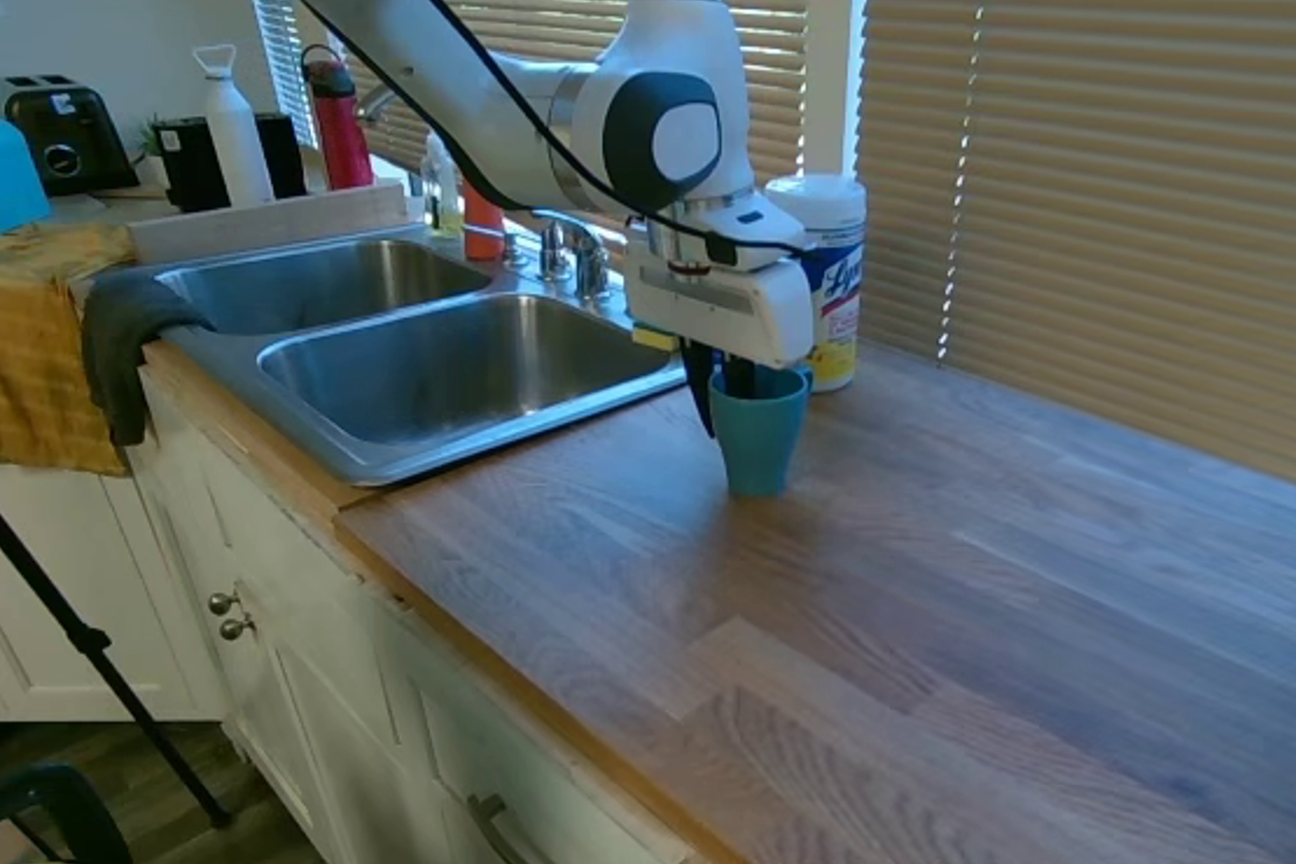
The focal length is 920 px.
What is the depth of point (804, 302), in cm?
68.4
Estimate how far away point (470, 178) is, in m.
0.643
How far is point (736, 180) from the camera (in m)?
0.671
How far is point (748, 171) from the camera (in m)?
0.679
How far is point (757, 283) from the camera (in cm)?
66.6
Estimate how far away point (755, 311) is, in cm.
69.7
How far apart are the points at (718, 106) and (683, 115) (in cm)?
3.9
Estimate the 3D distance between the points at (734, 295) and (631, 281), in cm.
13.4
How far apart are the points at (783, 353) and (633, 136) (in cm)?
19.1
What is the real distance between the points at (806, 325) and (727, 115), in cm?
15.6
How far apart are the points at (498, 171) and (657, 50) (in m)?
0.133
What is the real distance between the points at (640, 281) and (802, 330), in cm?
17.7
